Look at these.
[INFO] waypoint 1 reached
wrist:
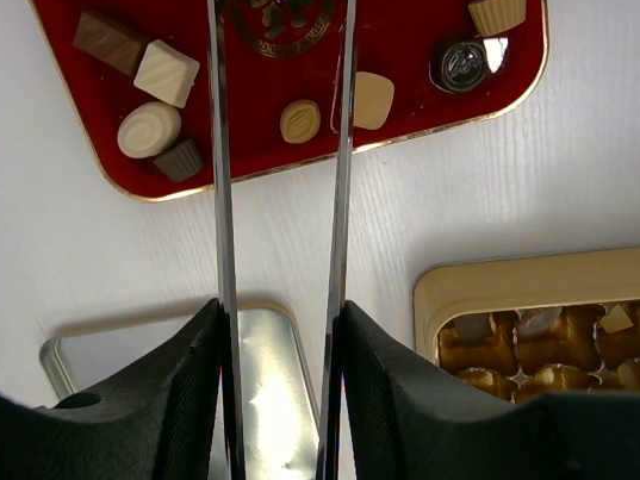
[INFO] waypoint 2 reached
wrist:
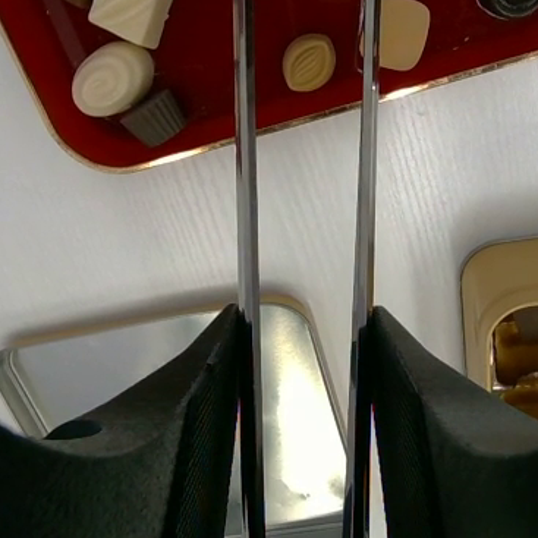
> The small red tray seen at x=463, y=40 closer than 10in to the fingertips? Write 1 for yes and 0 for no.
1
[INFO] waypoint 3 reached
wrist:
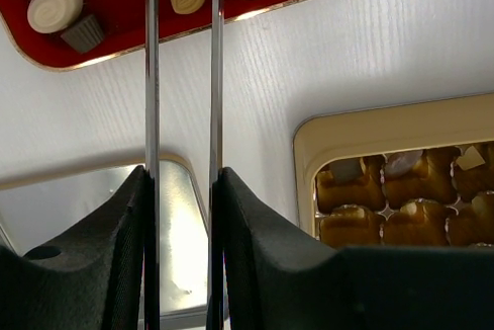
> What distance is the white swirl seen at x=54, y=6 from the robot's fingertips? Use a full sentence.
The straight-line distance between the gripper tips and the white swirl seen at x=54, y=6 is 6.1in.
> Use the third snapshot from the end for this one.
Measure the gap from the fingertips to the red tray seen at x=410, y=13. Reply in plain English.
Straight-line range from the fingertips to the red tray seen at x=410, y=13: 6.9in.
